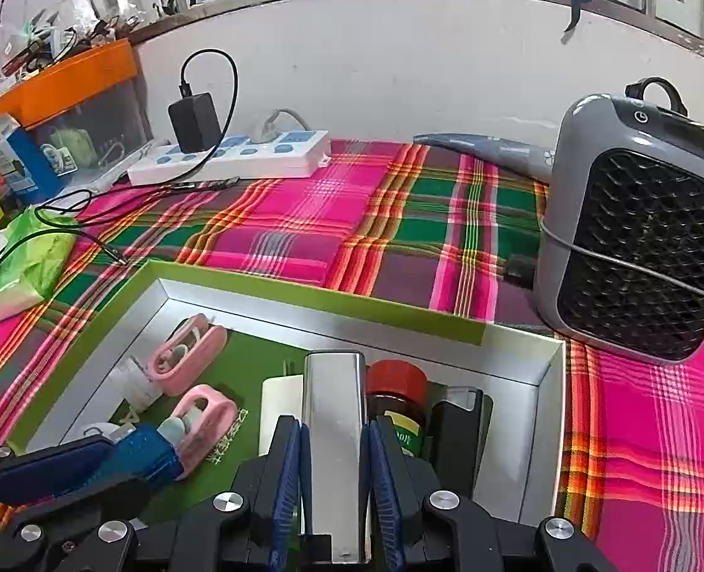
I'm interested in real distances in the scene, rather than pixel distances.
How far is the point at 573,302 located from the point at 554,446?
0.080 metres

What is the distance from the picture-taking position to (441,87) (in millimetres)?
469

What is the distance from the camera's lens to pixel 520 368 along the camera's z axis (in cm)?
16.5

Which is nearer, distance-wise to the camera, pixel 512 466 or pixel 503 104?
pixel 512 466

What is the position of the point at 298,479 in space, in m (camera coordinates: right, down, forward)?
(-0.015, 0.055, 0.099)

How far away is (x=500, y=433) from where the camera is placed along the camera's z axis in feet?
0.504

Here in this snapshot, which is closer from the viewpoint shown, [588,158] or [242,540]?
[242,540]

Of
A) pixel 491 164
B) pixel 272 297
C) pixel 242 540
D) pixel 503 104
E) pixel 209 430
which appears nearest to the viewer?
pixel 242 540

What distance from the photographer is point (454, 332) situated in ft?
0.549

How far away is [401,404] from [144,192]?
0.412 metres

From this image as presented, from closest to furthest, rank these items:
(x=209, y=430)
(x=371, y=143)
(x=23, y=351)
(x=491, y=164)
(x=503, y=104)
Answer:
(x=209, y=430)
(x=23, y=351)
(x=491, y=164)
(x=371, y=143)
(x=503, y=104)

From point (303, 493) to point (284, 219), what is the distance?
0.242 m

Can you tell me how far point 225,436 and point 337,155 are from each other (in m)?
0.325

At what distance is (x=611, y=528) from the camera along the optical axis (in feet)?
0.364

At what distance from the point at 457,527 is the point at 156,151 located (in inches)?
20.79

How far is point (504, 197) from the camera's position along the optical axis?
0.315 metres

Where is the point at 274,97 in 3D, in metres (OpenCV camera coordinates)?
(-0.115, -0.297, 0.537)

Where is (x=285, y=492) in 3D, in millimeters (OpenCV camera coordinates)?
(-15, 48, 79)

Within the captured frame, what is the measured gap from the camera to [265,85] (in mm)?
526

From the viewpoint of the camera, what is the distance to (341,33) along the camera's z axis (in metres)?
0.453

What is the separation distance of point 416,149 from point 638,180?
0.303m

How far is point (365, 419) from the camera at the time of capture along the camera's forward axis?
118 mm

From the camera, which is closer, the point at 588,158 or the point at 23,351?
the point at 588,158
